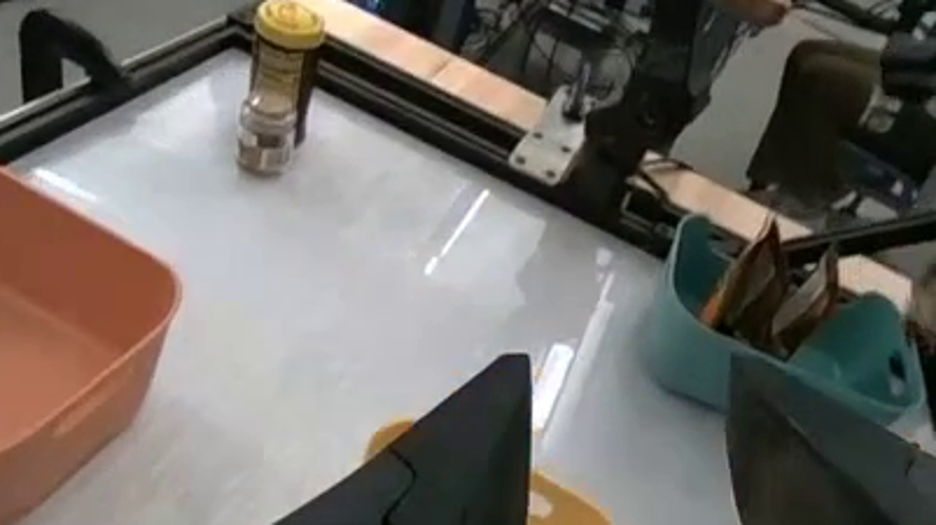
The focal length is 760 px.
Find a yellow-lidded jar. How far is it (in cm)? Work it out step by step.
Position in the image: (290, 24)
Opposite edges: (254, 62), (313, 73)
Apparent span = sqrt((313 - 254)^2 + (73 - 62)^2) = 60 px
Actual span: about 4.3 cm
Depth = focal length * actual span / apparent span = 760 * 4.3 / 60 = 54.5 cm
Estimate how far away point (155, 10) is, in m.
2.193
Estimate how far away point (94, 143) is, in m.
0.551
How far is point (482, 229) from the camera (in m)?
0.639
